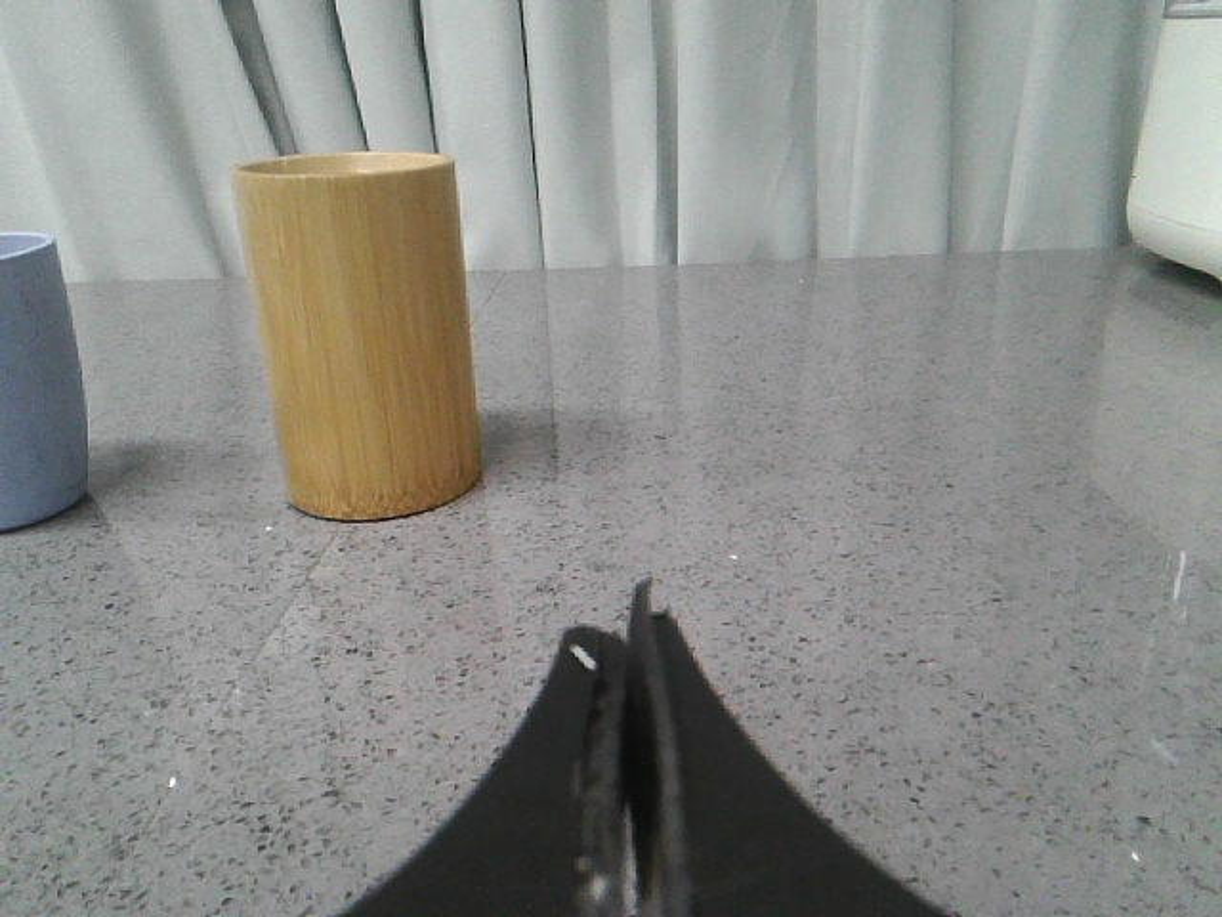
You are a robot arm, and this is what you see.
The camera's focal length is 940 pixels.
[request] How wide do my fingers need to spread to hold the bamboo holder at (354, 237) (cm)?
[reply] 7.5 centimeters
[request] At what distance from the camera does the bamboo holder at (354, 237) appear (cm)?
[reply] 32.3 centimeters
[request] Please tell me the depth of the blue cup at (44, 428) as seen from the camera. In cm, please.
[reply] 36.5 centimeters
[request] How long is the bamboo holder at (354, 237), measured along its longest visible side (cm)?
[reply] 14.9 centimeters
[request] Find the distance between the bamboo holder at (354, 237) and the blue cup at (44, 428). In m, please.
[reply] 0.151 meters
